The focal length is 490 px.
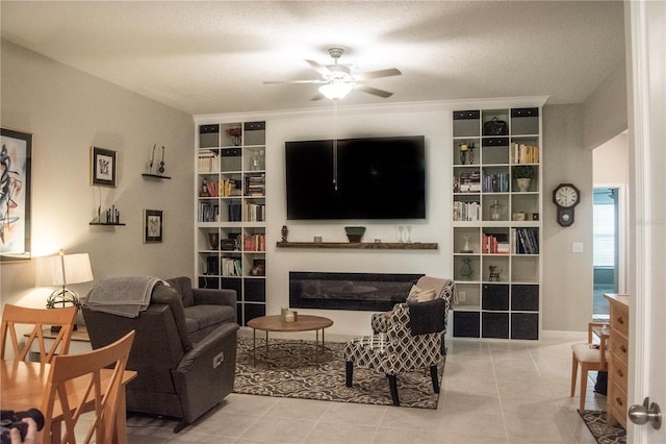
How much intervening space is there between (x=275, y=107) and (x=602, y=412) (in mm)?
4851

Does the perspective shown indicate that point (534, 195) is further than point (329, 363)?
Yes

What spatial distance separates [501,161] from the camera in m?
6.00

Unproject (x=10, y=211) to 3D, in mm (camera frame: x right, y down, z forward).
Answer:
(-2610, -89, 3941)

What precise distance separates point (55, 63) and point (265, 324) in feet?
10.3

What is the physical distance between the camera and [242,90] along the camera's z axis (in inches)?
217

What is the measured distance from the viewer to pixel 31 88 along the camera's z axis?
13.8ft

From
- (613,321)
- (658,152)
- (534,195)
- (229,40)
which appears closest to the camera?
(658,152)

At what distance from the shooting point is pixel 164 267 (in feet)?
20.1

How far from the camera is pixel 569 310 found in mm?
6105

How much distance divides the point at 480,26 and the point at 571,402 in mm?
3059

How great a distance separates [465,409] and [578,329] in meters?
3.10

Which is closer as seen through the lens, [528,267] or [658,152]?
[658,152]

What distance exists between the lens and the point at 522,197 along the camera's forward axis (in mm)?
6211

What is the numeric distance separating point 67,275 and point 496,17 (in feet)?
13.1

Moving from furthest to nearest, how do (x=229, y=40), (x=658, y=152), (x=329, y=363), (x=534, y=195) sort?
(x=534, y=195)
(x=329, y=363)
(x=229, y=40)
(x=658, y=152)

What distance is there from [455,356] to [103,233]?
12.9 ft

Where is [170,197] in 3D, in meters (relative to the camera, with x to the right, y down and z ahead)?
(-2.09, -0.31, 6.25)

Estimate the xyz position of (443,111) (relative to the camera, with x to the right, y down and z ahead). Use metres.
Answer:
(1.39, -1.39, 6.11)

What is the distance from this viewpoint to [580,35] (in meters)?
3.91

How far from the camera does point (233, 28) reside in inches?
149

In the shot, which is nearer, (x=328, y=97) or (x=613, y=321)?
(x=613, y=321)

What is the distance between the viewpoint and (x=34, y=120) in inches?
167
